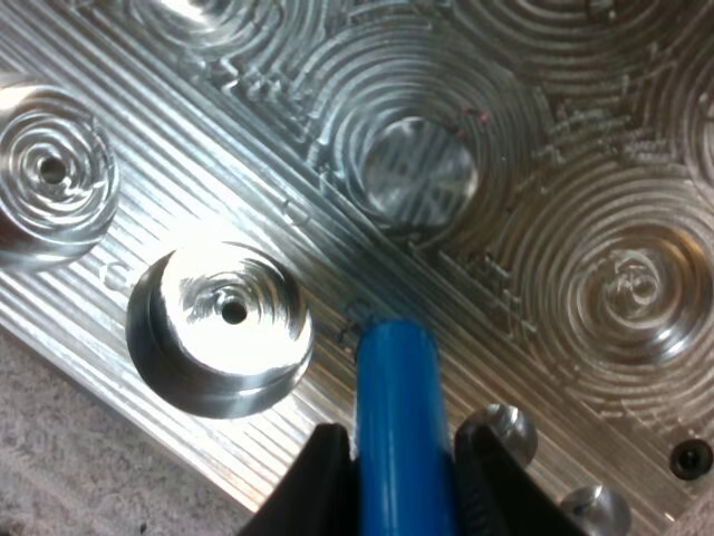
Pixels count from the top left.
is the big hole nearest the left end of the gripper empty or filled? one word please empty
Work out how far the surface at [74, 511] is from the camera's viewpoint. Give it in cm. 22.3
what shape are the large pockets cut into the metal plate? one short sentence they're round.
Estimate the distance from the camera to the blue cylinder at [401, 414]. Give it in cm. 11.4
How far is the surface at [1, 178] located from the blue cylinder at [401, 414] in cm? 9.9
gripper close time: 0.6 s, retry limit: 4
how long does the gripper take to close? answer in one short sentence the gripper takes 0.6 s to close.
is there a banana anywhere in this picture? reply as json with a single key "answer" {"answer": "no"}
